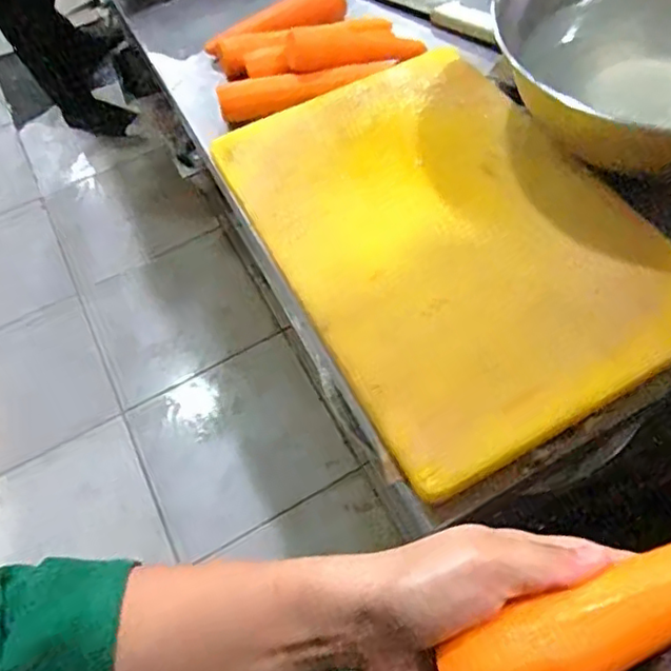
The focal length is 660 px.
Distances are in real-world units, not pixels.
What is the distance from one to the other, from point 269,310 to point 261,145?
92.2 cm

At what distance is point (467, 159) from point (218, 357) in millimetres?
1131

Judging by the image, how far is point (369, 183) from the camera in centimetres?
63.2

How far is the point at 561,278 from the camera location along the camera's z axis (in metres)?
0.552

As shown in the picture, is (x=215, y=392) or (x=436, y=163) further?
(x=215, y=392)

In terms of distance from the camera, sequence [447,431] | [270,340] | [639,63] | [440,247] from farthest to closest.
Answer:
[270,340]
[639,63]
[440,247]
[447,431]

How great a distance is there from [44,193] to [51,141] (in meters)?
0.207

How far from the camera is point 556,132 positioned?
611 millimetres

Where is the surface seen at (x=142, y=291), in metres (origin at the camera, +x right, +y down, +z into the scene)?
(-0.510, -0.120, 1.830)

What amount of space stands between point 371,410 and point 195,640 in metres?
0.234

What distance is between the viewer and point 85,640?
31.3 centimetres

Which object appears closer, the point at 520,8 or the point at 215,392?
the point at 520,8

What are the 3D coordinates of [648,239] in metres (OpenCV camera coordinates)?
(0.281, -0.086, 0.565)

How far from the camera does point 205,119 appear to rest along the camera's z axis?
35.03 inches

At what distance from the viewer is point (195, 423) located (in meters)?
1.647

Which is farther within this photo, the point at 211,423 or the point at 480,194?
the point at 211,423

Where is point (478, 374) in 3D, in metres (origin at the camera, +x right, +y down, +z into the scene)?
(0.114, 0.031, 0.514)

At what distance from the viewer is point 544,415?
0.487 meters

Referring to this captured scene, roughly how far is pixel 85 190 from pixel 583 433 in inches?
76.36

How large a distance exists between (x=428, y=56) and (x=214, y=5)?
0.395 m

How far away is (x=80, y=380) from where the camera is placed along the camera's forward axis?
6.063ft

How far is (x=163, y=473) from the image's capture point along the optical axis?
1.658 metres

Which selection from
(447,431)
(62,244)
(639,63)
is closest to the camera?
(447,431)
